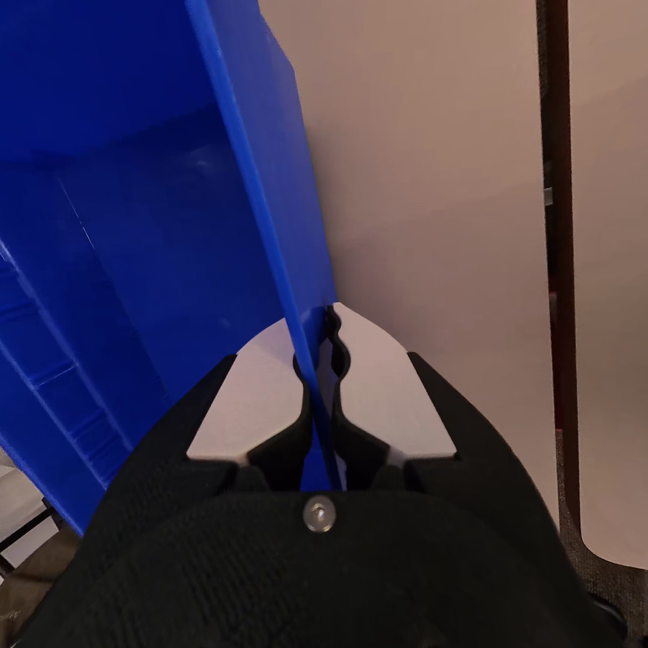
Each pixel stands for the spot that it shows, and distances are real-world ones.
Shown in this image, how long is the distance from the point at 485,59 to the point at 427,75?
2.7cm

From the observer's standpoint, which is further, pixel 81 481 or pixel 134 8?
pixel 81 481

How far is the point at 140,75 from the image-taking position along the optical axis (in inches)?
5.12

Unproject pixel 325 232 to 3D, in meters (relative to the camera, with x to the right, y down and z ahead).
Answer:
(0.001, -0.063, 0.188)

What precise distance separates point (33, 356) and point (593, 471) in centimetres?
39.8

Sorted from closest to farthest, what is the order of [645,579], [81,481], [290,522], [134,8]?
[290,522], [134,8], [81,481], [645,579]

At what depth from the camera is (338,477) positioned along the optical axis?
4.51 inches

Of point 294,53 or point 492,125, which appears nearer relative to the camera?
point 492,125

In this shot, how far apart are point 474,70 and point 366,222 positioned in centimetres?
8.7

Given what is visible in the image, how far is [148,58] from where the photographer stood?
0.403 feet

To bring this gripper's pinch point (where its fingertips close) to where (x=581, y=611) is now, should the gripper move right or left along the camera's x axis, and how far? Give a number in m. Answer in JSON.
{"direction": "right", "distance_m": 0.041}

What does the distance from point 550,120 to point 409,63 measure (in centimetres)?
8.8

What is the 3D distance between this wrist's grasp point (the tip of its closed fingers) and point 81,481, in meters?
0.217

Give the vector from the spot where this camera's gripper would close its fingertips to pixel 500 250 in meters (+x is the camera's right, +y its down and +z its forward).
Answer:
(0.102, -0.035, 0.010)

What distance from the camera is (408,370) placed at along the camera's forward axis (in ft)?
0.290

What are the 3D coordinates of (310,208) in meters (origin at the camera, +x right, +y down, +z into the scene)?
(-0.006, -0.055, 0.128)

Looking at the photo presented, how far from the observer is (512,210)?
0.484ft

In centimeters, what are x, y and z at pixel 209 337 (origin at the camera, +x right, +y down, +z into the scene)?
(-9.1, 1.1, 21.7)

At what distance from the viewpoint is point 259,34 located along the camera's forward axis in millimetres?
90

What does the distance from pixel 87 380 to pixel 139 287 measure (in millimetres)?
77

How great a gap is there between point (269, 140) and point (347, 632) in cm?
11.2

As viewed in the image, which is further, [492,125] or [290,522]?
[492,125]

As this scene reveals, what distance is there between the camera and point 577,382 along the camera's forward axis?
18.9cm

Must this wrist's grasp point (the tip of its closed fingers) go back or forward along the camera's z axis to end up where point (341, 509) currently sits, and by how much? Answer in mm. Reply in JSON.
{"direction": "back", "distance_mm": 94}

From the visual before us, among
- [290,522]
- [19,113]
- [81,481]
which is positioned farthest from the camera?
[81,481]

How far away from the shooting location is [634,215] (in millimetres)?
152

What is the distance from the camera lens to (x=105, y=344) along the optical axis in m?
0.211
